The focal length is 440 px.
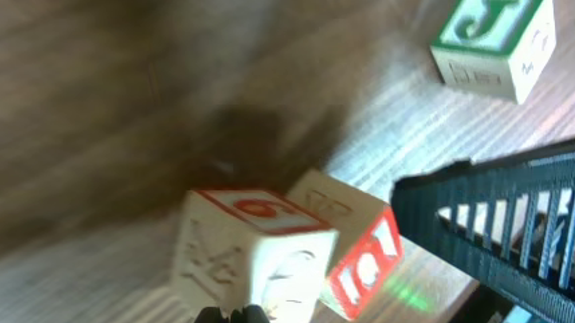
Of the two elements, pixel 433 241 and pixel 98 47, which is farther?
pixel 433 241

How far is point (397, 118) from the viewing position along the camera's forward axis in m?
0.17

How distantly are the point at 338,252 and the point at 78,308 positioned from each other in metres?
0.07

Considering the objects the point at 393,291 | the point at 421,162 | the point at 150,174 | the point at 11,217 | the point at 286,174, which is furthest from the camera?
the point at 393,291

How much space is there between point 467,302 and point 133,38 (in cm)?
33.5

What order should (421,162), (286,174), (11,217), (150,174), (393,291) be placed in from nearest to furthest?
(11,217), (150,174), (286,174), (421,162), (393,291)

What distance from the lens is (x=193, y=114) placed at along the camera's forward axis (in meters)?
0.10

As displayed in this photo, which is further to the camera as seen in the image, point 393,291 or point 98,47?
point 393,291

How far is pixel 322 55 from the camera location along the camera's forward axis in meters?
0.13

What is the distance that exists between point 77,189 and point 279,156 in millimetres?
62

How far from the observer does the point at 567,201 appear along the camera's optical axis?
0.14m

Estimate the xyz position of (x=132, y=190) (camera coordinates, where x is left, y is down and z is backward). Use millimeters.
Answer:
(37, 7, -99)

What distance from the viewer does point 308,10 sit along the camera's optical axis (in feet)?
0.40

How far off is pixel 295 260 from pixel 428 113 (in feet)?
0.38

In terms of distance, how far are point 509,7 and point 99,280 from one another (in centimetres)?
16.2

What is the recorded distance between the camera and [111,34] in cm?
8.4

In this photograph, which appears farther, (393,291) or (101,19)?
(393,291)

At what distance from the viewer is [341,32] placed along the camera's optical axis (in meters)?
0.13

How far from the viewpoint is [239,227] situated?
0.10 metres

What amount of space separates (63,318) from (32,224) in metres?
0.03

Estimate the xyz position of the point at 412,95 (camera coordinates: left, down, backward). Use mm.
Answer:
(-48, -25, -178)

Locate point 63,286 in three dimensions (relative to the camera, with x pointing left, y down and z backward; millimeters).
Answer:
(51, 29, -94)

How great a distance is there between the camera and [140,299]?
0.11 m
